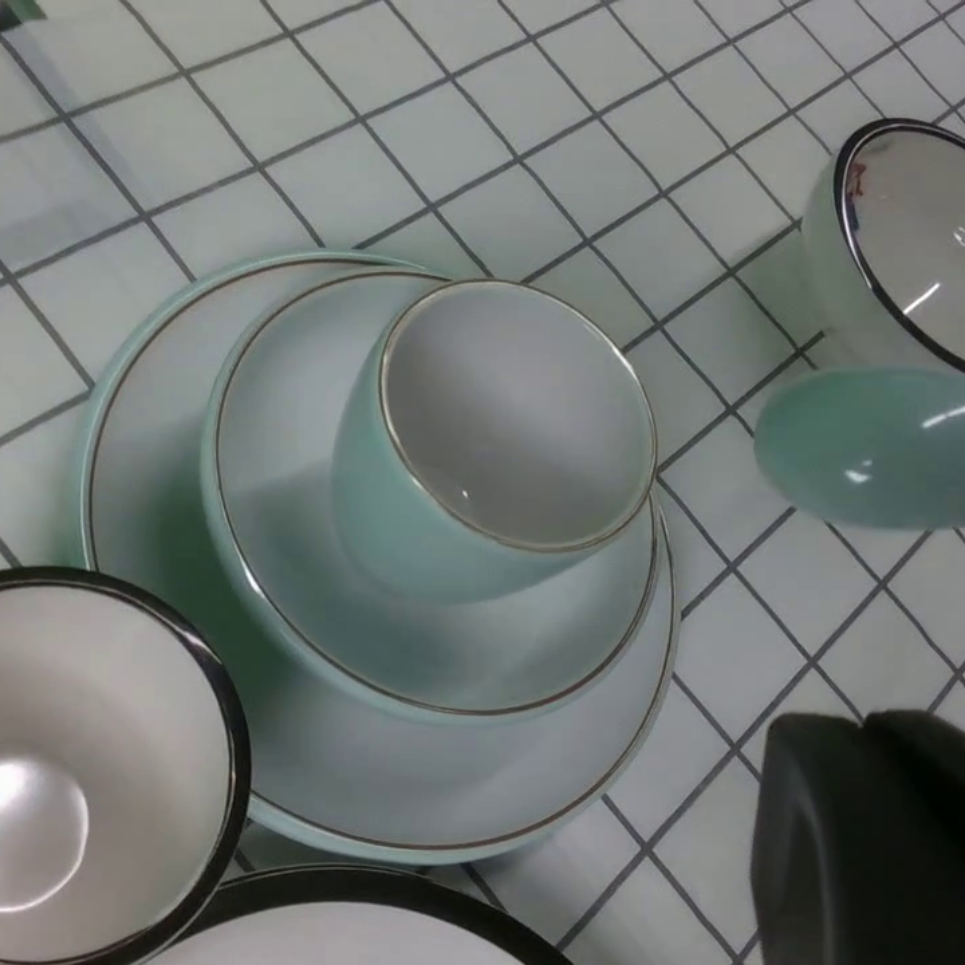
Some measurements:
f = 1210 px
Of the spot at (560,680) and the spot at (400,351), the spot at (400,351) is higher.
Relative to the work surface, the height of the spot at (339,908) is 2.0 cm.
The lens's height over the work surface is 30.4 cm.
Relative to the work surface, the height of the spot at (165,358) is 1.6 cm.
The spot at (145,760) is 4.5 cm above the work surface.
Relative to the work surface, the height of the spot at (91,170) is 0.0 cm.
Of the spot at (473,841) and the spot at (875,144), the spot at (473,841) is lower.
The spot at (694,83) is 0.0 cm above the work surface.
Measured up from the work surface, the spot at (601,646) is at 4.7 cm.
